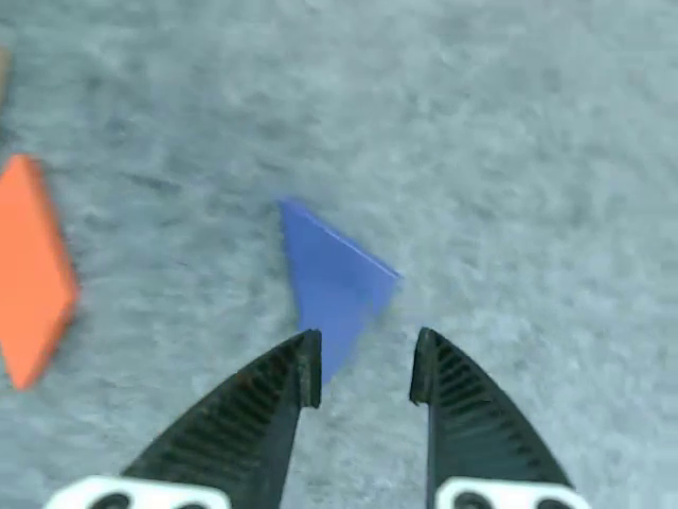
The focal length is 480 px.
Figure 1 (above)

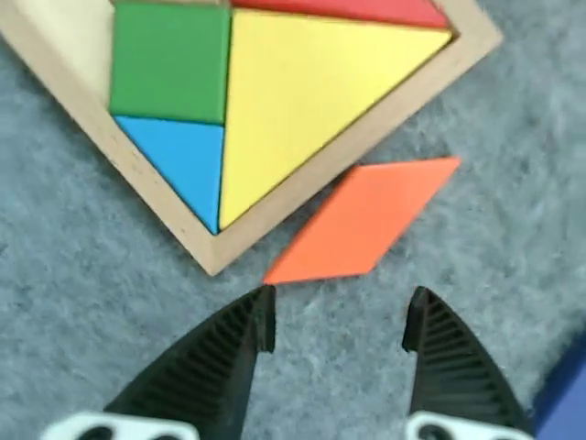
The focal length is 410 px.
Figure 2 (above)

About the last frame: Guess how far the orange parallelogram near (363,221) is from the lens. 0.131 meters
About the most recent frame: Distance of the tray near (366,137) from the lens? 0.130 meters
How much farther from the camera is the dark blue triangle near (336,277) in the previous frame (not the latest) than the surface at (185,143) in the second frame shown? 0.021 meters
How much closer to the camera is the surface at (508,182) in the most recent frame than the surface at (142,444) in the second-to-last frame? 0.022 meters
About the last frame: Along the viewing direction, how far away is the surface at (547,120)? 0.139 meters
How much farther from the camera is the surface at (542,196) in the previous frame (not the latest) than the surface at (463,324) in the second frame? 0.053 meters
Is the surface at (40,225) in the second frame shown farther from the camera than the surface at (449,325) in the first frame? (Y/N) N
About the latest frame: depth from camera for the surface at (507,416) 0.078 meters
